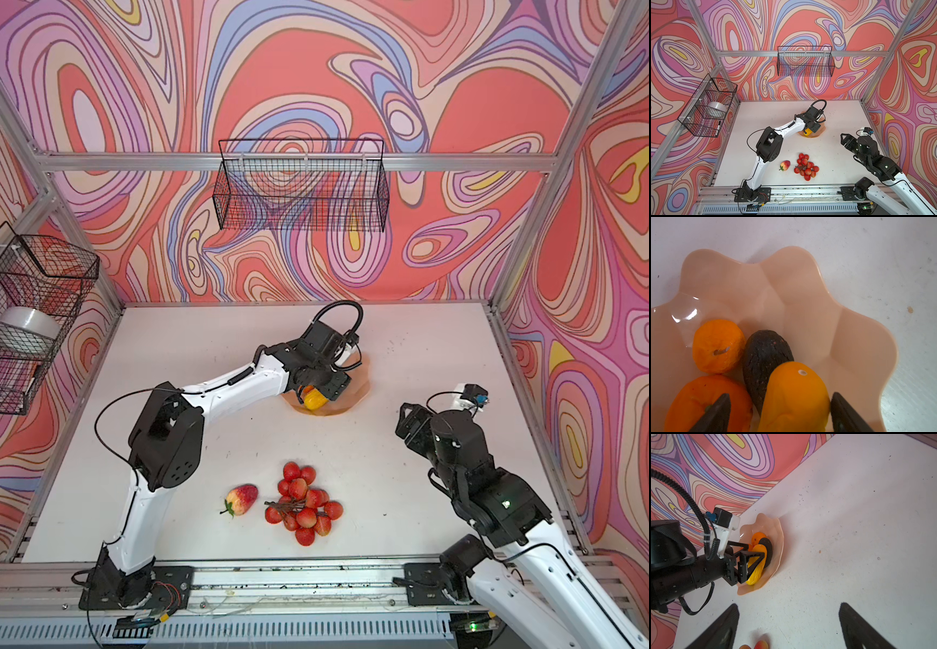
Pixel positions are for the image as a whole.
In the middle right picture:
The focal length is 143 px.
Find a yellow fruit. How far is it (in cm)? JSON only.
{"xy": [793, 417], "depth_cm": 8.3}
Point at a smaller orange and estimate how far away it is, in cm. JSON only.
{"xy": [717, 347], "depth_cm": 13.7}
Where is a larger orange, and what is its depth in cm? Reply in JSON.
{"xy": [692, 406], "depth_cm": 11.0}
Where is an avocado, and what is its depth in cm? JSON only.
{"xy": [764, 355], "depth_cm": 12.3}
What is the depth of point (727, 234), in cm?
21.8
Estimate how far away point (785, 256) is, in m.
0.134
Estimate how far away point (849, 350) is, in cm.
13.5
